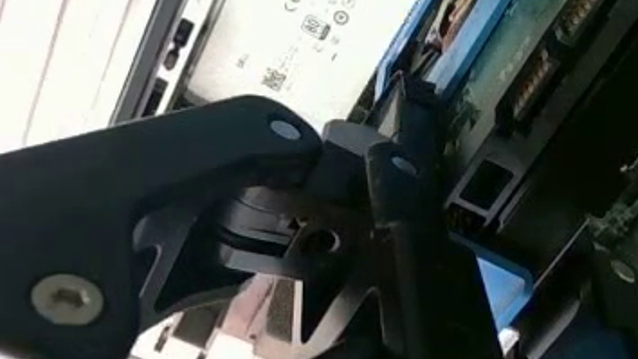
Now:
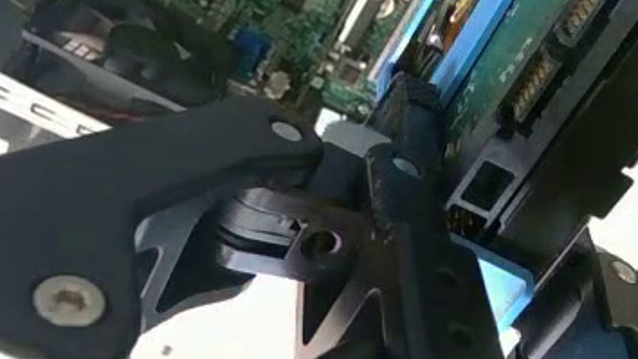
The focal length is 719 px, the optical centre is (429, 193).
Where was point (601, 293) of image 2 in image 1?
on the gripper
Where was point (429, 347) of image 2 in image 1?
on the gripper
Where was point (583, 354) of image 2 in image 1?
on the gripper
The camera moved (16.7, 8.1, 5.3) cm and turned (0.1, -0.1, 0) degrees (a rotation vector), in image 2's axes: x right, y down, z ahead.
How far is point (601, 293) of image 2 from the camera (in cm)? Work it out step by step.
In image 1: it moves with the camera, so can't triangulate
Depth ≈ 11.7 cm
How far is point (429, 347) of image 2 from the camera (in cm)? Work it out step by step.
In image 1: it moves with the camera, so can't triangulate
Depth ≈ 7.8 cm
